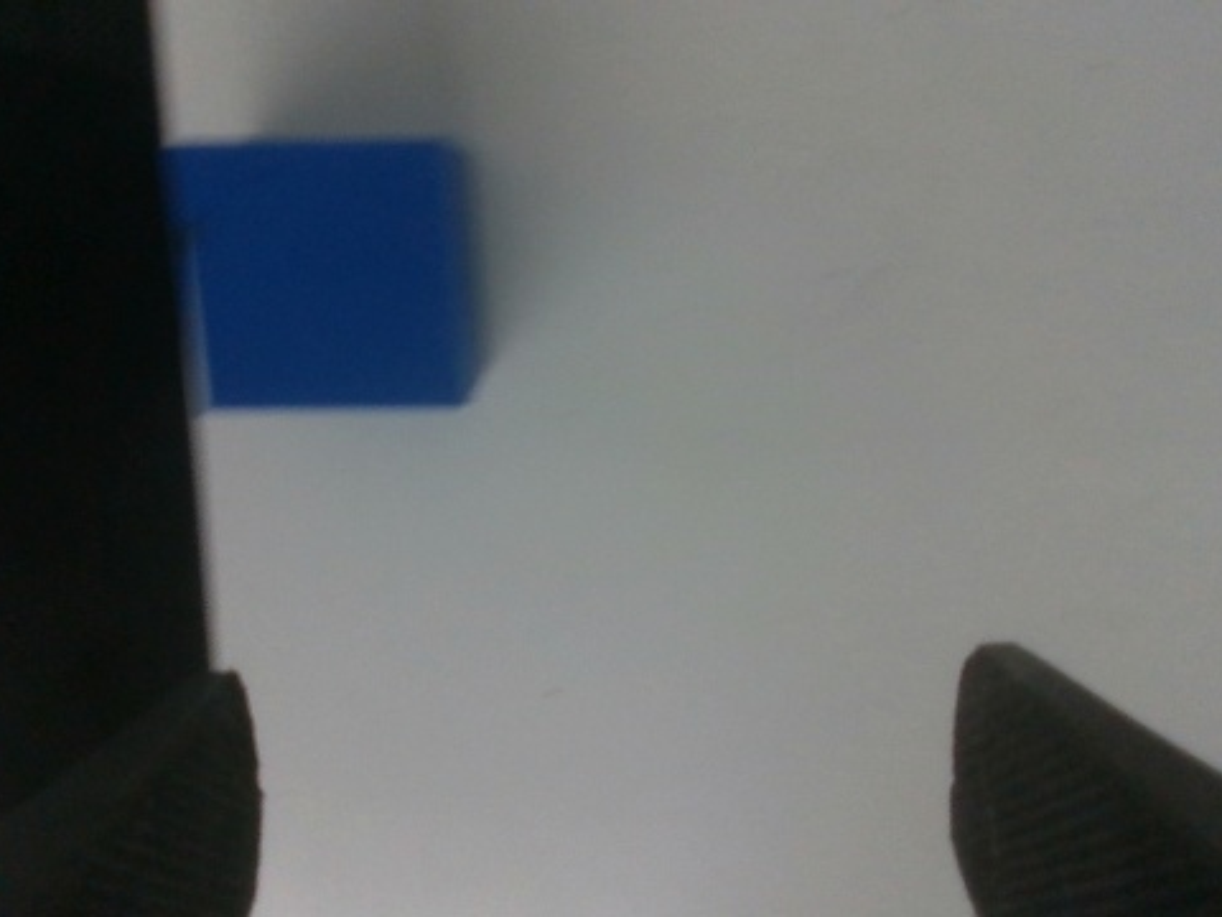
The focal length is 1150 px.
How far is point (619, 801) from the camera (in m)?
0.289
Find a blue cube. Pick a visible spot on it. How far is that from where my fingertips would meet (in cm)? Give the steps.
Where the fingertips would meet: pixel (613, 759), depth ≈ 11.9 cm
Blue cube: pixel (327, 271), depth ≈ 20.5 cm
Ahead = object depth - fingertip depth = 20.5 - 11.9 = 8.6 cm
Right of the fingertips ≈ -4.8 cm
Down from the fingertips ≈ -6.5 cm
Distance = sqrt(ahead^2 + right^2 + down^2) = sqrt(8.6^2 + (-4.8)^2 + (-6.5)^2) = 11.8 cm
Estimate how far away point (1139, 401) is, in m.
0.265
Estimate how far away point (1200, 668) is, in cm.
27.6
